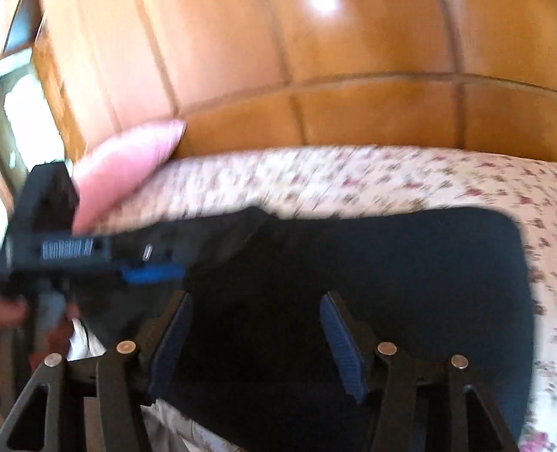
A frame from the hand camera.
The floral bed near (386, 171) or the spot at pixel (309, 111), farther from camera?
The spot at pixel (309, 111).
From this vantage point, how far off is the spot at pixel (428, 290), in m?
0.211 meters.
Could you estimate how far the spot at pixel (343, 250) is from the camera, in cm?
27.6 centimeters.
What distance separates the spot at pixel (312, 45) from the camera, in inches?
19.8 inches.
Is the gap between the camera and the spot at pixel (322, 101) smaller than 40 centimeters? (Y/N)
N.
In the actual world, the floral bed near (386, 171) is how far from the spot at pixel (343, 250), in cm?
25.1 centimeters.
